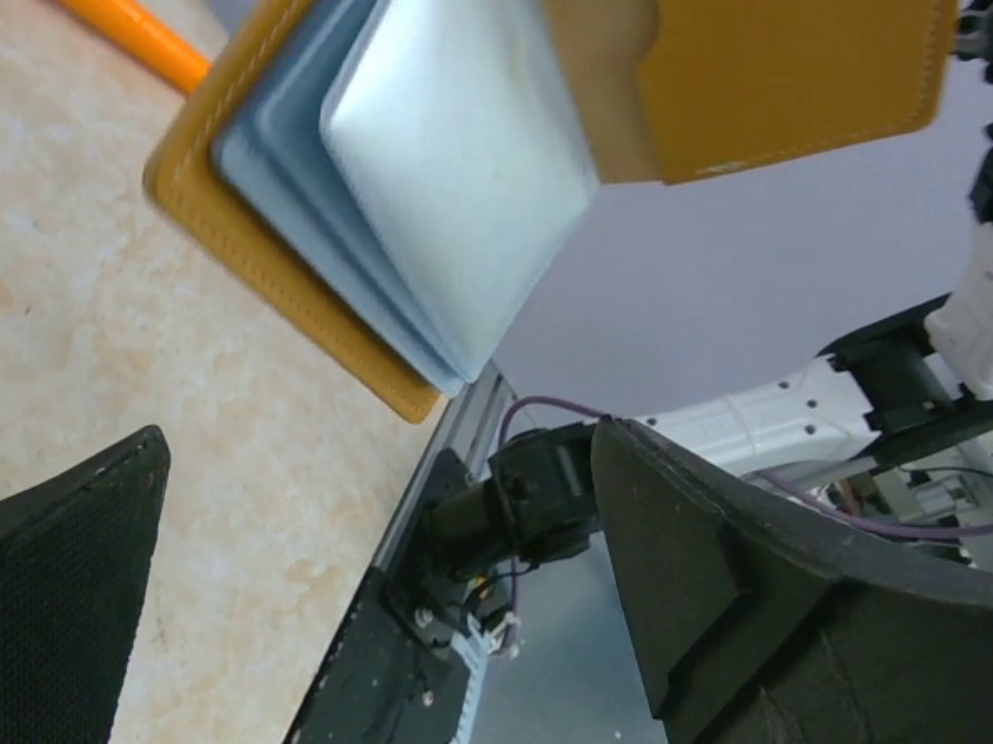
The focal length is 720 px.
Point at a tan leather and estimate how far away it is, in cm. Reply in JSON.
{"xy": [798, 30], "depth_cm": 14.6}
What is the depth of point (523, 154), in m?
0.150
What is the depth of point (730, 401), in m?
0.502
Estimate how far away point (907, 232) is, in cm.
66.5
